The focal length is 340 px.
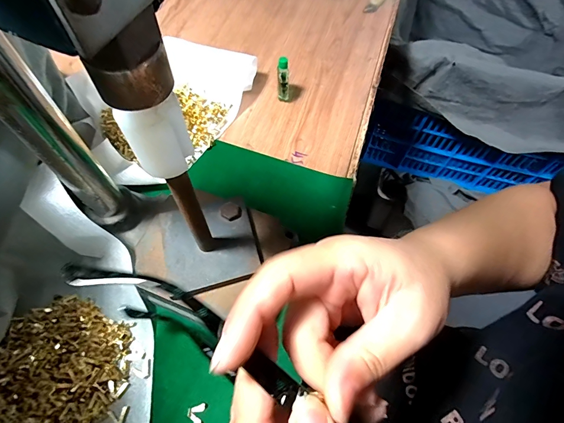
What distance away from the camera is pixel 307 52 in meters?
0.487

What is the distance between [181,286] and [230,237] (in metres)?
0.058

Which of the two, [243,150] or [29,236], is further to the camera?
[243,150]

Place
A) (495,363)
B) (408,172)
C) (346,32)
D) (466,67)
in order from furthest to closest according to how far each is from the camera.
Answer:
1. (408,172)
2. (466,67)
3. (346,32)
4. (495,363)

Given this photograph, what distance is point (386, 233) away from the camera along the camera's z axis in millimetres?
1148

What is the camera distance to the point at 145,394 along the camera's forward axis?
27.1 centimetres

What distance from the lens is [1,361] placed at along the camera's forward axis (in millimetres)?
267

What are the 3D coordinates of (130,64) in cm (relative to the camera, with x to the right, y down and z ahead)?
(-5.5, -5.3, 12.1)

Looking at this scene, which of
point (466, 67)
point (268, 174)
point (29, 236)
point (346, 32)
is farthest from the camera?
point (466, 67)

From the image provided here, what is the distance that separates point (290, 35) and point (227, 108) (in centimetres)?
17.6

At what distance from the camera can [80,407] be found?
25.7cm

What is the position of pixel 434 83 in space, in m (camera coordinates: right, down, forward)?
(0.328, -0.276, 0.718)

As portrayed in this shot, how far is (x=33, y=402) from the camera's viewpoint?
0.252 m

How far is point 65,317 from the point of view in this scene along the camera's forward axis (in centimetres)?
28.9

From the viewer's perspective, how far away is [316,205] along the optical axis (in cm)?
36.2

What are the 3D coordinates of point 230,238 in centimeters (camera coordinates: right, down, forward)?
(-4.6, 2.4, 29.7)

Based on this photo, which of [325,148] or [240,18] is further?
[240,18]

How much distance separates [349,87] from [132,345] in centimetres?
39.5

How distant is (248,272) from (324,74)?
31.6 centimetres

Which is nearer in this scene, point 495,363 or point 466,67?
point 495,363

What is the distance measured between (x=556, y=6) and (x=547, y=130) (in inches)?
18.67

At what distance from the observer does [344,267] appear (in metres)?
0.144

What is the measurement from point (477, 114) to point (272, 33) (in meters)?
0.519
